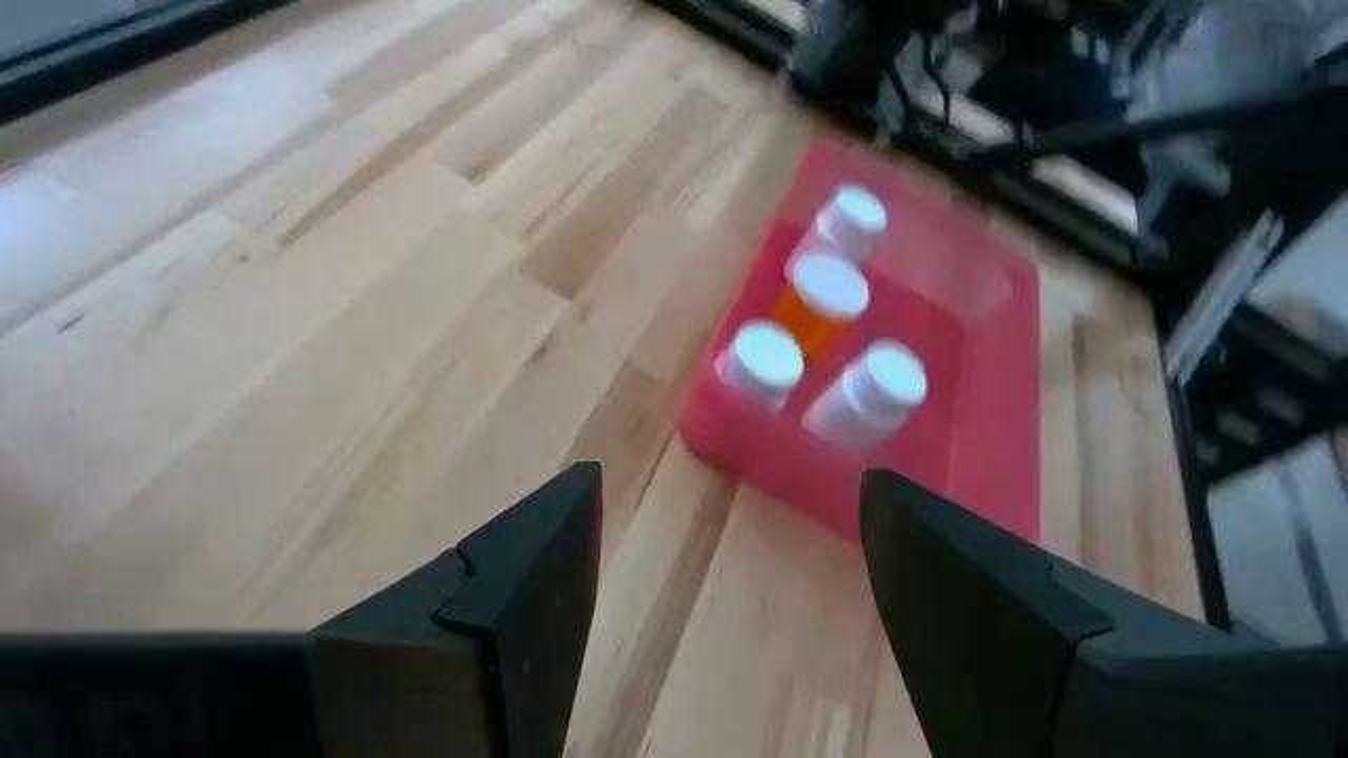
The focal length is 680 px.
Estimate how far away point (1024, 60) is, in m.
0.443
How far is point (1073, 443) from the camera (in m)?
0.488
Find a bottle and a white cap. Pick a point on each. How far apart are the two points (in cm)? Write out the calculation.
Bottle: at (858, 411), depth ≈ 35.6 cm
White cap: at (830, 287), depth ≈ 38.2 cm
Gap across the image ≈ 6.9 cm
Depth gap = 38.2 - 35.6 = 2.6 cm
Total distance = √(gap across the image² + depth gap²) = √(6.9² + 2.6²) = 7.4 cm
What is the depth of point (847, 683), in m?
0.327
